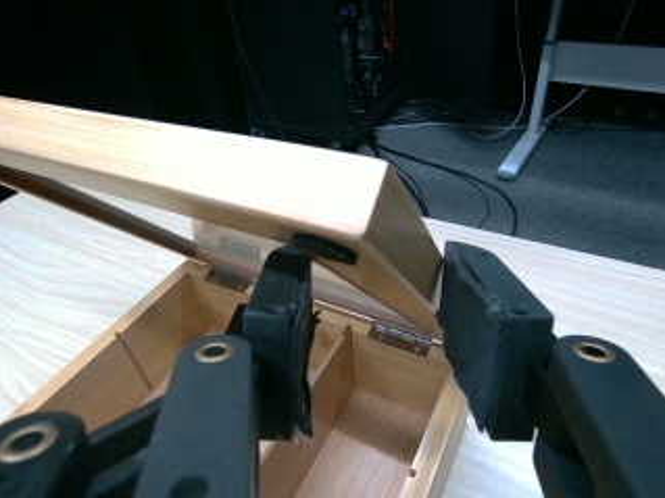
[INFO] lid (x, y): (157, 167)
